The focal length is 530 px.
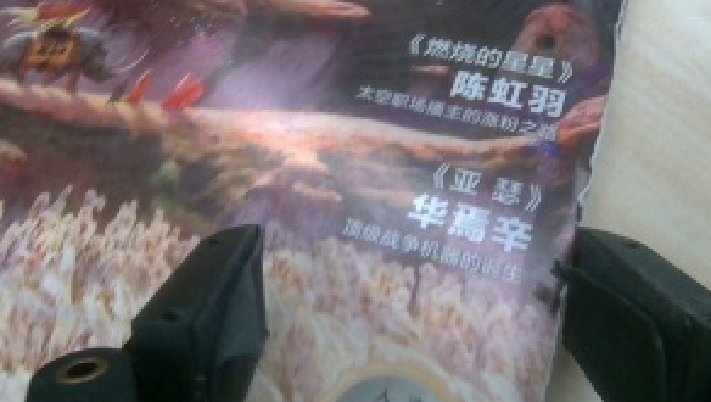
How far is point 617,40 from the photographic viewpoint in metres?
0.128

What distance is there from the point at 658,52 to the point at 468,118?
5.5 centimetres

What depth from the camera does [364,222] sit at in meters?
0.104

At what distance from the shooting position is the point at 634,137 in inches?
4.89

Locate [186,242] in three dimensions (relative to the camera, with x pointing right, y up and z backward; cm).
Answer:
(-3.2, -0.8, -10.1)

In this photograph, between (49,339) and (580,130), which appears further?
(580,130)

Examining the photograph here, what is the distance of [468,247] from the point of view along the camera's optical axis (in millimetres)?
109

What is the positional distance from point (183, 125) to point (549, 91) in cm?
8.2

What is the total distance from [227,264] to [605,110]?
3.58 inches

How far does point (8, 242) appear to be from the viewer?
4.11 inches

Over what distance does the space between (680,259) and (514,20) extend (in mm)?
68

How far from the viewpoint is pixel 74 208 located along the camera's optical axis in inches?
4.20

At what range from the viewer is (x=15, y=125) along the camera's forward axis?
0.391 ft

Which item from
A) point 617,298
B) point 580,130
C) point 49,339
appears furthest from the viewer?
point 580,130

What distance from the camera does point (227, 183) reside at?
10.5 centimetres

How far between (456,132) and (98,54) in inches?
3.40

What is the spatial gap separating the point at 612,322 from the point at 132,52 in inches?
4.58

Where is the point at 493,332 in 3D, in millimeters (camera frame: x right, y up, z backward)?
(24, -23, -90)

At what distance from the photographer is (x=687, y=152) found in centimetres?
12.2

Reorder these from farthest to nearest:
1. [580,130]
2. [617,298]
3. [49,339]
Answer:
[580,130], [49,339], [617,298]

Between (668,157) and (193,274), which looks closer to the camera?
(193,274)

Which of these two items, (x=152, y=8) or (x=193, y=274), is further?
(x=152, y=8)

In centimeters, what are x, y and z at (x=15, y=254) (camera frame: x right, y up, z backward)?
(-6.6, -1.0, -10.3)
